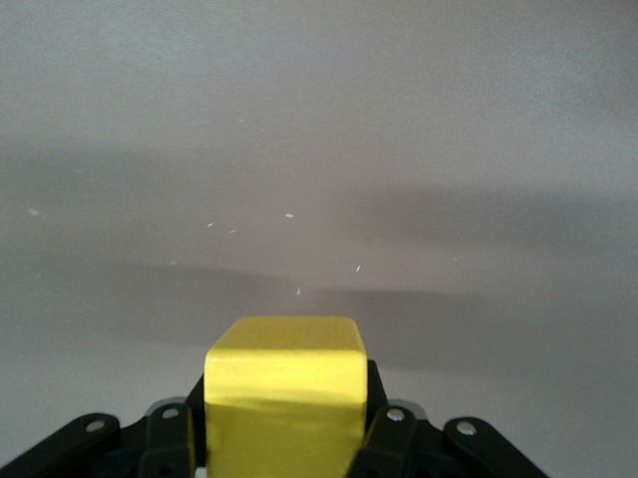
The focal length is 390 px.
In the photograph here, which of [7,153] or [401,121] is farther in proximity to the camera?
[7,153]

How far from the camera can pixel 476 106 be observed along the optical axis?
18.8 centimetres

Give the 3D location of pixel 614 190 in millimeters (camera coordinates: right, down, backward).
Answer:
(149, -25, -194)

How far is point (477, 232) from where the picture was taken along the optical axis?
0.682ft

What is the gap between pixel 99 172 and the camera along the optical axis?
8.53 inches

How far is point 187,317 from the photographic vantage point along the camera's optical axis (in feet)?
0.79

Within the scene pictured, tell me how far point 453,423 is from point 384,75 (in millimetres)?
155

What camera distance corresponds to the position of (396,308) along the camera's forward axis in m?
0.23

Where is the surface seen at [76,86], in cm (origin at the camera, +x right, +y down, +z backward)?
(-13.0, -8.2, -20.3)

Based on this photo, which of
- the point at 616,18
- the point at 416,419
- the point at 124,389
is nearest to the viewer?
the point at 416,419

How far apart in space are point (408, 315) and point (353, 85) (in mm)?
131

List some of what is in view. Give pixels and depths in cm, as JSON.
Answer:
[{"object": "yellow block", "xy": [284, 399], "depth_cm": 11.6}]

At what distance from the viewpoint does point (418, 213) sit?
20.8 cm

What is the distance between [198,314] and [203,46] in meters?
0.15

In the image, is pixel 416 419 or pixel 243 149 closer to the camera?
pixel 416 419

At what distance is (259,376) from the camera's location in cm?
11.6

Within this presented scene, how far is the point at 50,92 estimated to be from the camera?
0.673 feet

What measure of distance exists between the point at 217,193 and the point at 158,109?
5.4 cm
